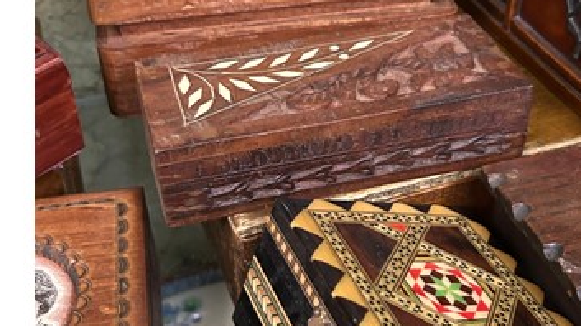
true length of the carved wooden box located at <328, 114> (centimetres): 15.0
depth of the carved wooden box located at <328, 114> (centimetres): 46.8
